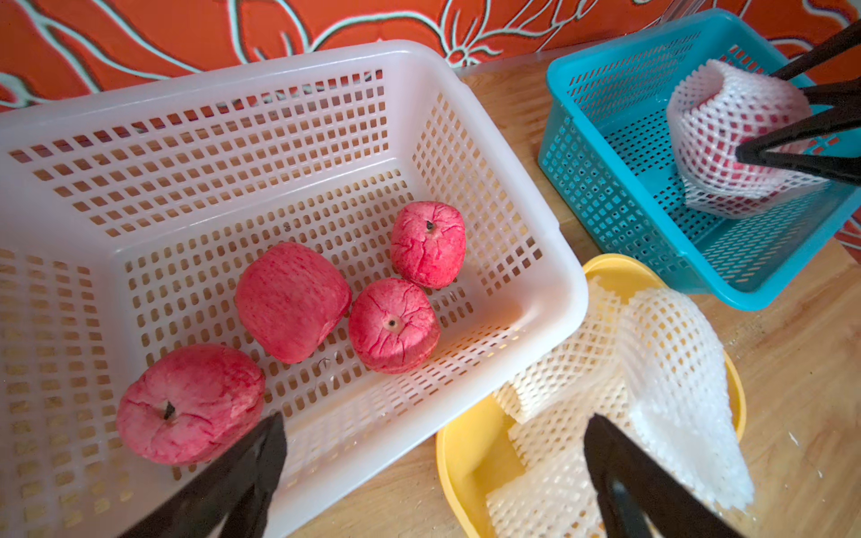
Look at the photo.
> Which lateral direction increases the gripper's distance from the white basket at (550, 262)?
left
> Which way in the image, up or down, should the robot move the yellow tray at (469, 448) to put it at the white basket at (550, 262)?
up
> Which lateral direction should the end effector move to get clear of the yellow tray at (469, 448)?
left
